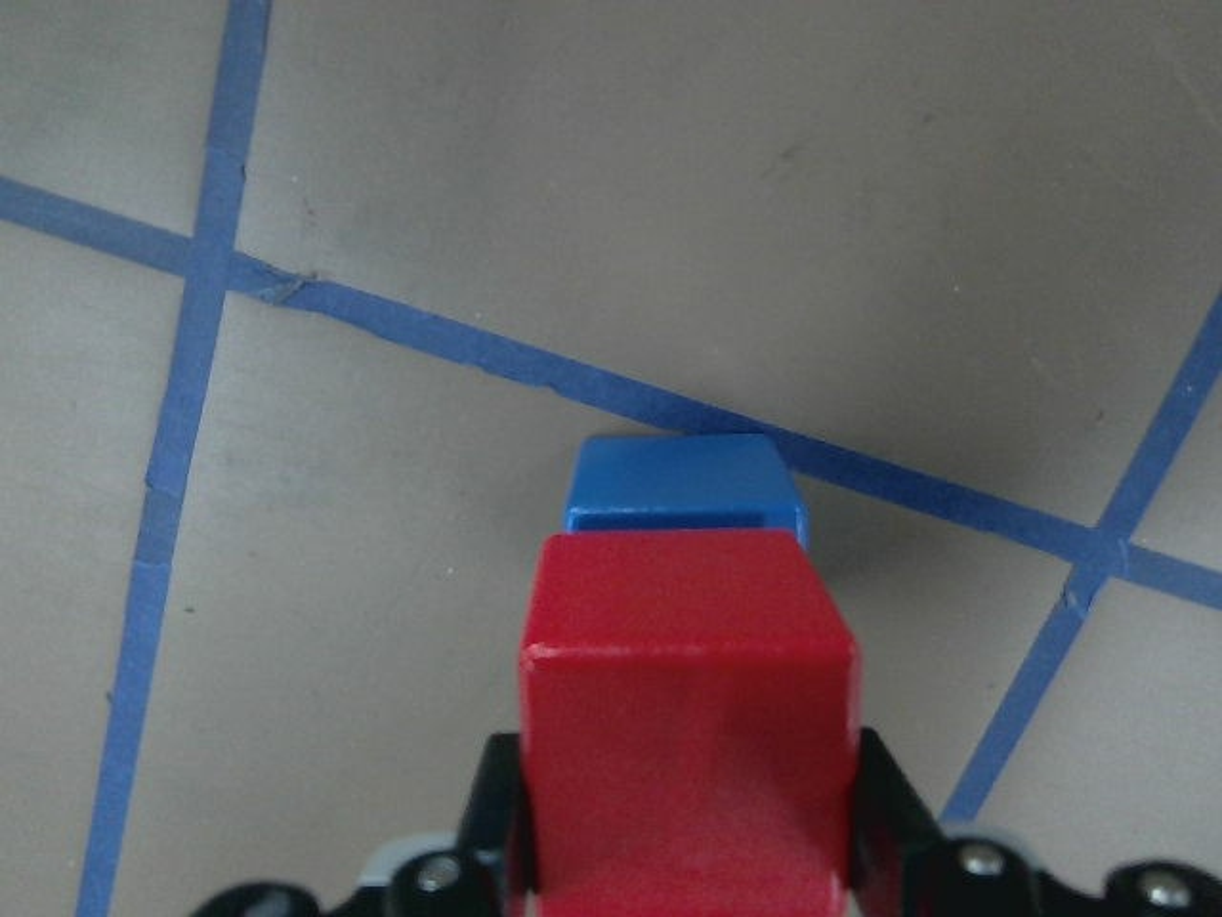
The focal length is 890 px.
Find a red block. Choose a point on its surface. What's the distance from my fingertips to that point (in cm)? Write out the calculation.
Where the fingertips would meet: at (680, 778), depth ≈ 16.0 cm
Red block: at (690, 658), depth ≈ 13.0 cm
Forward = object depth − fingertip depth = 13.0 − 16.0 = -3.0 cm
Right of the fingertips ≈ -0.1 cm
Down from the fingertips ≈ -2.8 cm
Total distance = √(forward² + right² + down²) = √((-3.0)² + (-0.1)² + (-2.8)²) = 4.1 cm
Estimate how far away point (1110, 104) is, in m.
0.198
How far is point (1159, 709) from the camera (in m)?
0.245
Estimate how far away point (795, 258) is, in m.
0.210
